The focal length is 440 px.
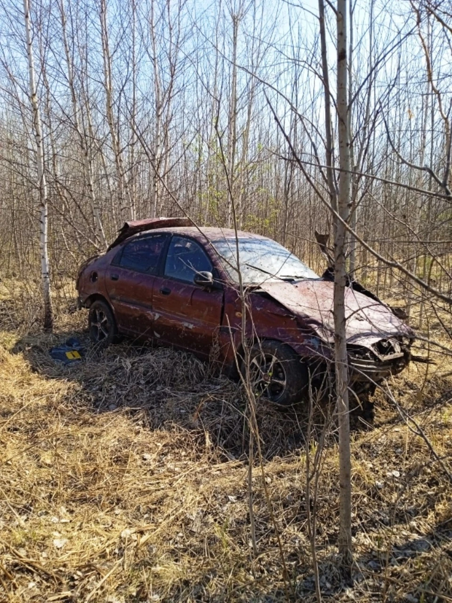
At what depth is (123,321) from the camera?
583 centimetres

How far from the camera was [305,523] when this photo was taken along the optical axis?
277cm

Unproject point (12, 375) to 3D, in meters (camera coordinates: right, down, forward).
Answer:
(-2.54, 0.88, 5.25)

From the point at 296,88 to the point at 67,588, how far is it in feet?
35.7

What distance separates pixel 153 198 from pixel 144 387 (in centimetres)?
541

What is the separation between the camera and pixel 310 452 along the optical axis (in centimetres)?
363

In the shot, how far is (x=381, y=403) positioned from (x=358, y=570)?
230cm

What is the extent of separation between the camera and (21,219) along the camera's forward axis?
47.6 ft

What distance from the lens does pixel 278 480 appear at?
3.20m

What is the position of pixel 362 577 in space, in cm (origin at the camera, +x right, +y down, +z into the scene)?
(74, 150, 239)

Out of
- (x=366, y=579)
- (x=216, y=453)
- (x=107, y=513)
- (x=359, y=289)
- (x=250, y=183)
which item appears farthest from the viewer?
(x=250, y=183)

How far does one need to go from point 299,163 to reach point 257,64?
11.3m

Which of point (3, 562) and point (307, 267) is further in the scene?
point (307, 267)

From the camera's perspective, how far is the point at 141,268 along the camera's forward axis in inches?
222

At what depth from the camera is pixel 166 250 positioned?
5414 mm

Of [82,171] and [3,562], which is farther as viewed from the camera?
[82,171]

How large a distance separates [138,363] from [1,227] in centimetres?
1338

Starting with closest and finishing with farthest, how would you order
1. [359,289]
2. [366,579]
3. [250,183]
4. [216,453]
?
[366,579]
[216,453]
[359,289]
[250,183]

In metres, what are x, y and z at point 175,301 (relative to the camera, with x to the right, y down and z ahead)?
(-0.58, 0.00, 5.05)

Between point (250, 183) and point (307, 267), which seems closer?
point (307, 267)

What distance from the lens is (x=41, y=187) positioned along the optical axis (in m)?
6.90

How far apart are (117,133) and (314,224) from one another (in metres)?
6.62

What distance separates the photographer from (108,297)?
19.7 ft
